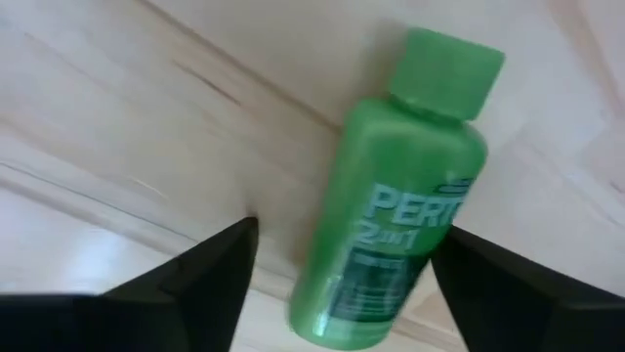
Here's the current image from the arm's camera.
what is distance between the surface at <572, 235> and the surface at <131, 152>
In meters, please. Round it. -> ~0.16 m
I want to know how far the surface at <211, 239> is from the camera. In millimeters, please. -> ~86 mm
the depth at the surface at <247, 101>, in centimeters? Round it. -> ~9 cm
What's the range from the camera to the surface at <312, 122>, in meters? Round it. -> ~0.09 m
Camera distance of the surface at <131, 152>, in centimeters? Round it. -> ~9 cm
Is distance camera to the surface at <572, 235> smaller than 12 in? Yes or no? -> yes
